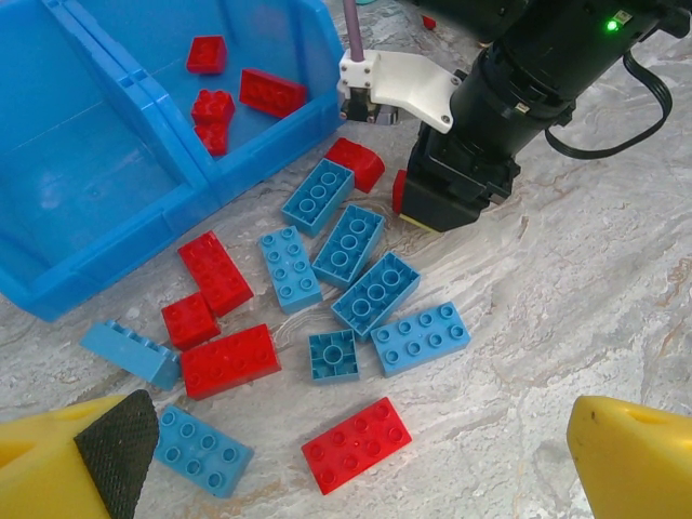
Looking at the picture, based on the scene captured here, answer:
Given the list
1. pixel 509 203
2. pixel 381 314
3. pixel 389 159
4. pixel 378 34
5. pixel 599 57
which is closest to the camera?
pixel 599 57

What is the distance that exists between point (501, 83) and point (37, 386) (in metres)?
0.38

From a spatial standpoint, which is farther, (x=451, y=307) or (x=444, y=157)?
(x=451, y=307)

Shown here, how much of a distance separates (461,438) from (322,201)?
0.21m

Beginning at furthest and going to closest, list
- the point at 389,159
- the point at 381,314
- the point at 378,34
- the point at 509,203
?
the point at 378,34 > the point at 389,159 > the point at 509,203 > the point at 381,314

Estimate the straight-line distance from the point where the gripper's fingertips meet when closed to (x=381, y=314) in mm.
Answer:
209

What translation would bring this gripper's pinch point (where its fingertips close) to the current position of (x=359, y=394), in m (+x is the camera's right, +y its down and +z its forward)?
(0.004, 0.059, 0.204)

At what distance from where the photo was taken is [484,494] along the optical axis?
0.26 metres

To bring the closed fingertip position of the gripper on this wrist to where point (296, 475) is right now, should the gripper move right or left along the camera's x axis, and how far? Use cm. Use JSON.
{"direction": "left", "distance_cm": 3.7}

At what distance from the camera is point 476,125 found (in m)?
0.25

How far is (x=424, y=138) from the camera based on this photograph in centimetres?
27.8

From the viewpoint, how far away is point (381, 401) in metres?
0.28

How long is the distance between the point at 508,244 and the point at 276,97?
0.25 m

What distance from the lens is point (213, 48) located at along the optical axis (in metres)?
0.45

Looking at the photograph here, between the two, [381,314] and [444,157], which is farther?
[381,314]

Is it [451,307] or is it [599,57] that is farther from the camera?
[451,307]

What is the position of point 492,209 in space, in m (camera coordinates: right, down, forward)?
(0.121, -0.044, 0.364)

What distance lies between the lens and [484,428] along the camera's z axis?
282 millimetres

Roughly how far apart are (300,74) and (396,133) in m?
0.11

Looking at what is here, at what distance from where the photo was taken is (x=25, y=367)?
1.043 ft

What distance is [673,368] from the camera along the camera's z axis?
0.29m

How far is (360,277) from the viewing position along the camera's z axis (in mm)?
339

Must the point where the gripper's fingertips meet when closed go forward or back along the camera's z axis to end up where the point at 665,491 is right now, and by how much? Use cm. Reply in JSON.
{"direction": "back", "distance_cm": 2.8}

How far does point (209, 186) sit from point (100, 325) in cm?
12.7

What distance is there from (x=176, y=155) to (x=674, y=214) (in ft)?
1.32

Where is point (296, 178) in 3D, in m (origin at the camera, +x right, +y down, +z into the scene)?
(-0.050, -0.075, 0.390)

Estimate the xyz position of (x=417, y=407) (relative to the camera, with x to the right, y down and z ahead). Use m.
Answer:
(0.046, 0.101, 0.291)
